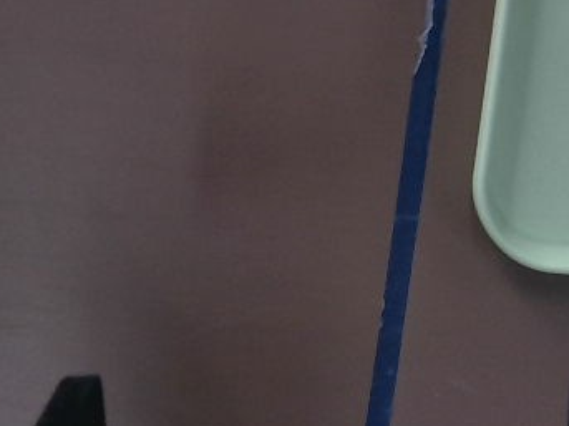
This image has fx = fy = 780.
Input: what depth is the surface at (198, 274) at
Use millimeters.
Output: 296 millimeters
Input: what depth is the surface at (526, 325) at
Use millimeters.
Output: 313 millimeters
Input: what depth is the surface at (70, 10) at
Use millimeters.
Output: 273 millimeters
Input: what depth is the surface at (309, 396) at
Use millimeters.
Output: 309 millimeters
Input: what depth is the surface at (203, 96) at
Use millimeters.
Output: 284 millimeters
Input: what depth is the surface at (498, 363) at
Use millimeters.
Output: 315 millimeters
